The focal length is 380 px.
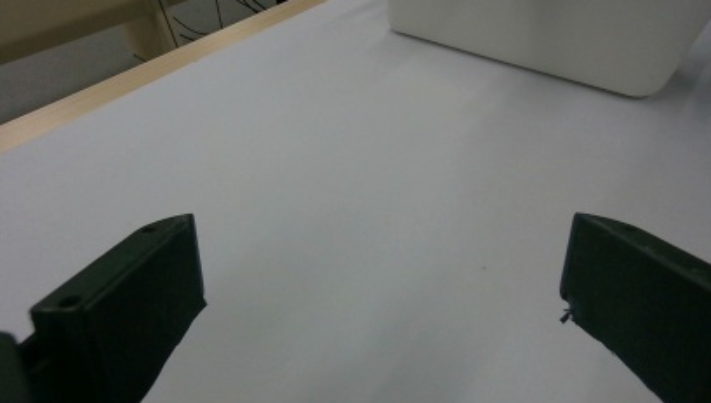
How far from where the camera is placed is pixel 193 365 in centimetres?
17.7

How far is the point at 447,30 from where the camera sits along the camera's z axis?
0.374m

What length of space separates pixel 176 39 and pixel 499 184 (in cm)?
169.8

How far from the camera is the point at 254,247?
0.737ft

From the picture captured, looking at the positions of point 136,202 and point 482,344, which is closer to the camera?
point 482,344

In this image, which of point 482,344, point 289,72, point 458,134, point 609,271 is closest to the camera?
point 609,271

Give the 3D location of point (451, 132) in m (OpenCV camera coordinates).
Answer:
(0.075, -0.054, 0.296)

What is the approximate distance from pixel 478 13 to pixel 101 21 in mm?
1552

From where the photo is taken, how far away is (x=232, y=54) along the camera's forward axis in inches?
15.94

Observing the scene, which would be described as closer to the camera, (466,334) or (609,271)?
(609,271)

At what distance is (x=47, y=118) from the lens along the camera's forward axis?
0.323 metres

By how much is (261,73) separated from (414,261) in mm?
259

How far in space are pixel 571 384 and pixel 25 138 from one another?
16.24 inches

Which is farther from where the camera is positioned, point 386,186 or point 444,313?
point 386,186

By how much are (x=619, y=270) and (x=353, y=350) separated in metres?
0.130

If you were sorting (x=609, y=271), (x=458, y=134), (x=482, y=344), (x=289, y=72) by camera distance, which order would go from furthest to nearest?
(x=289, y=72) > (x=458, y=134) > (x=482, y=344) > (x=609, y=271)

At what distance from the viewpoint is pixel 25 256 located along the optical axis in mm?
221

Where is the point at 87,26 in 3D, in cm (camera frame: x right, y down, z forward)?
(-97.1, -63.4, 134.4)

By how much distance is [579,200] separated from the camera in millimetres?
242

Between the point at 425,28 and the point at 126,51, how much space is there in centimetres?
202.1

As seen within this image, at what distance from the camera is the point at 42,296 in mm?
202

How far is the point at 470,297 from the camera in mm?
198

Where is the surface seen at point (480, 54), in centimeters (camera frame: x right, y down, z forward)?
(12.2, -14.4, 36.9)
